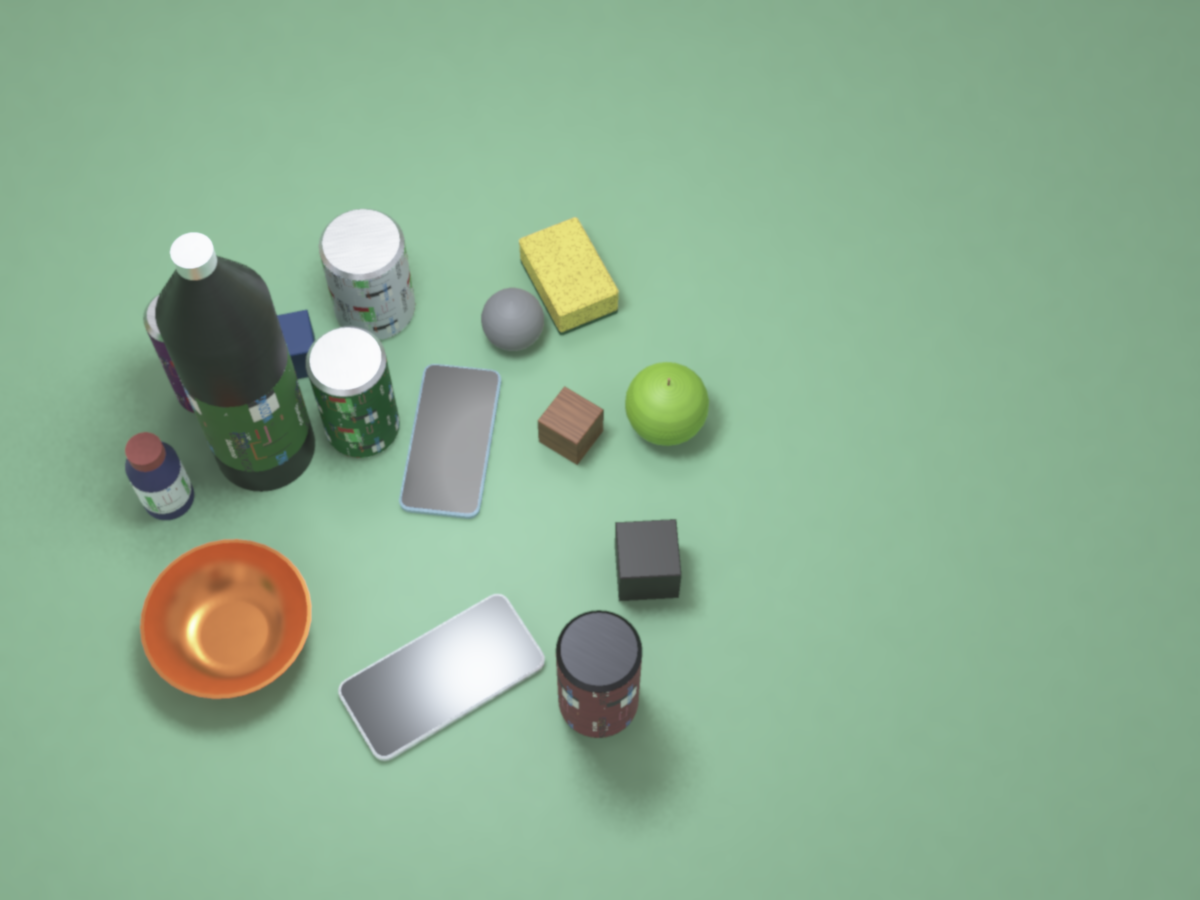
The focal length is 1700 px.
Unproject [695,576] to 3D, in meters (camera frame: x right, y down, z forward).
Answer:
(0.081, 0.107, 1.447)

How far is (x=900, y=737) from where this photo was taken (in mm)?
1384

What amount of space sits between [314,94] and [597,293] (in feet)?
1.240

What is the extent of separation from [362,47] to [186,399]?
0.435 m

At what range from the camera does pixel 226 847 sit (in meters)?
1.341

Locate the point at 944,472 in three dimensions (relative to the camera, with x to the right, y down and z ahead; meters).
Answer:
(0.302, 0.020, 1.492)

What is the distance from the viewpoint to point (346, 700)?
1.387m

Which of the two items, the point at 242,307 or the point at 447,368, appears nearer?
the point at 242,307

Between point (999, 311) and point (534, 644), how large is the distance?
534 mm

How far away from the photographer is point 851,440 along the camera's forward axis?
150.6cm

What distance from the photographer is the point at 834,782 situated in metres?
1.367

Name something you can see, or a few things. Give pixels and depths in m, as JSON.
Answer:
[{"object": "ball", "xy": [512, 319], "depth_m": 1.499}, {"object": "bottle", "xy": [158, 477], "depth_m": 1.406}]

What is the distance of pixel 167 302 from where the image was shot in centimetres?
126.4

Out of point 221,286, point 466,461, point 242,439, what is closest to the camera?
point 221,286

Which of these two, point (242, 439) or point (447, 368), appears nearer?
point (242, 439)

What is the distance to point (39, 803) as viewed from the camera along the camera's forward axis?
135.6cm

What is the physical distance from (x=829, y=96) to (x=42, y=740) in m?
0.942

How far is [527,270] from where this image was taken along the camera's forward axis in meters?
1.572
